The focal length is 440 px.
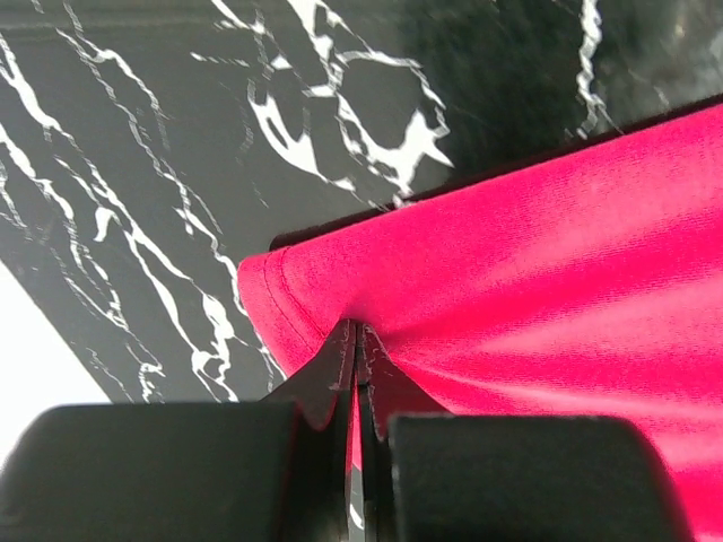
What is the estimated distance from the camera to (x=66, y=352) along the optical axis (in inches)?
10.49

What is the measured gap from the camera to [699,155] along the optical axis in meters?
0.09

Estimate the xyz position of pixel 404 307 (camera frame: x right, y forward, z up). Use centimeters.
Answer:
(1.2, 12.9, -1.0)

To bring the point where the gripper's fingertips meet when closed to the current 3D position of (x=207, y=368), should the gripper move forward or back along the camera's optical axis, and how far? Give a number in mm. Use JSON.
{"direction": "forward", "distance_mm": 58}

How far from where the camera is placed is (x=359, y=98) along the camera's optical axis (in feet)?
0.37

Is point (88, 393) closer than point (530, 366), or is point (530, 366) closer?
point (530, 366)

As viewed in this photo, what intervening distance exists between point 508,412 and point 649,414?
0.122 ft

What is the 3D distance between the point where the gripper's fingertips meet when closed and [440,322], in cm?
3.3

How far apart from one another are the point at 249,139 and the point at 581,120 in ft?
0.30

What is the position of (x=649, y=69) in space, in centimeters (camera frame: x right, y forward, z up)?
(5.6, 8.6, 4.1)

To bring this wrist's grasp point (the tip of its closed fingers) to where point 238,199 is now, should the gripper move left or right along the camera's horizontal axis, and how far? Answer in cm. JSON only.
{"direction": "left", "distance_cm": 4.0}

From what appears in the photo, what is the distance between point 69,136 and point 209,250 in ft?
0.23

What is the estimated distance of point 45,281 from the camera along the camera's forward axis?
9.20 inches

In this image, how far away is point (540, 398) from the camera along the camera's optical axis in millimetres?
129

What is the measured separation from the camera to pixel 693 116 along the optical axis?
86 millimetres

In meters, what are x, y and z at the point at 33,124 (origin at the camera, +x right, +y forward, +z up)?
(-0.132, 0.174, 0.060)

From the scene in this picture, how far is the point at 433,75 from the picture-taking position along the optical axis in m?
0.10

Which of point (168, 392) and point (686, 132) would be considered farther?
point (168, 392)

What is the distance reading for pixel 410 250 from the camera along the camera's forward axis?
0.12 m

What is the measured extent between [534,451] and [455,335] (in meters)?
0.10

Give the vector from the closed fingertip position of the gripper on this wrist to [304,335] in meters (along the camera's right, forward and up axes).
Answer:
(-0.018, 0.000, -0.001)

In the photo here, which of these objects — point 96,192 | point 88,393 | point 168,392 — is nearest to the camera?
point 96,192

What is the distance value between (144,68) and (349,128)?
0.07m

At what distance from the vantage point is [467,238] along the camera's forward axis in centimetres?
11.2

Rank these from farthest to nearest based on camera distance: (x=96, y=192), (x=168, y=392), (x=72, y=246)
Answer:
(x=168, y=392) → (x=72, y=246) → (x=96, y=192)

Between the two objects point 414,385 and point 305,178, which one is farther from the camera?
point 305,178

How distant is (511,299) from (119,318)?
0.19 meters
